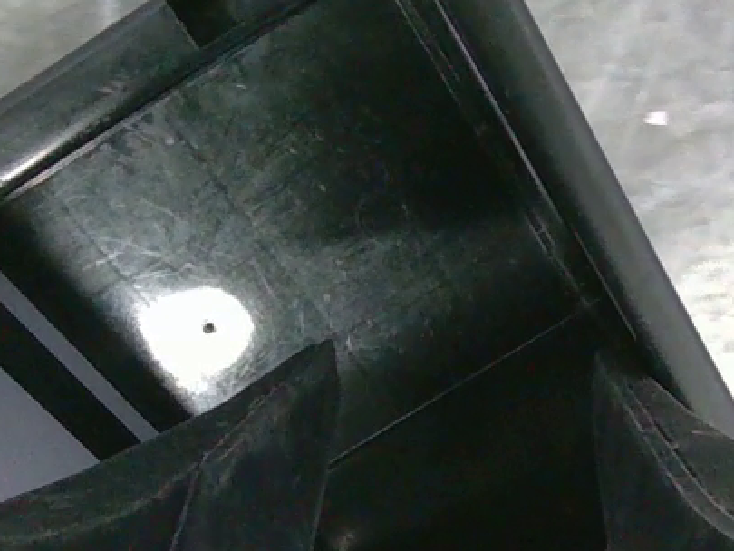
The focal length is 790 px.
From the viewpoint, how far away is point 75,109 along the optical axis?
0.139m

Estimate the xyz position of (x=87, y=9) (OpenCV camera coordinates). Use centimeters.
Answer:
(-5.8, -5.6, 17.5)

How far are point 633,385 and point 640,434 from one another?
0.069ft

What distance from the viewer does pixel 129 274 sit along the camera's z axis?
0.188 metres

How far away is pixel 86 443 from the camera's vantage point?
7.86 inches

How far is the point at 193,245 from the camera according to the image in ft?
0.609

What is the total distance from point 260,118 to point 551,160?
65 mm

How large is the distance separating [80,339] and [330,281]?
5.8 centimetres

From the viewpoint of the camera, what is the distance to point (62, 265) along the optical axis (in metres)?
0.186

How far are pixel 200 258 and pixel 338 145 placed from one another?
0.134 feet

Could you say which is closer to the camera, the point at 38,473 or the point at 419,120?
the point at 419,120

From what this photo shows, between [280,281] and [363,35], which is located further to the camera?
[280,281]

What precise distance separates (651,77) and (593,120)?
18mm

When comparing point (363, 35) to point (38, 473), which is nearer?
point (363, 35)

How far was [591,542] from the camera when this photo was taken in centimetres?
16.7

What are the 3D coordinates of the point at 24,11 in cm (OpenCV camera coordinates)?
(-7.0, -5.5, 17.4)

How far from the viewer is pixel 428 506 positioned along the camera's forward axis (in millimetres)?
187

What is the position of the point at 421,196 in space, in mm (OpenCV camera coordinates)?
(13, -18, 181)

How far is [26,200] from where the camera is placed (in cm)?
18.0

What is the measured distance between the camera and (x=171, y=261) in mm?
187

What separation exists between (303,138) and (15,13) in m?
0.063
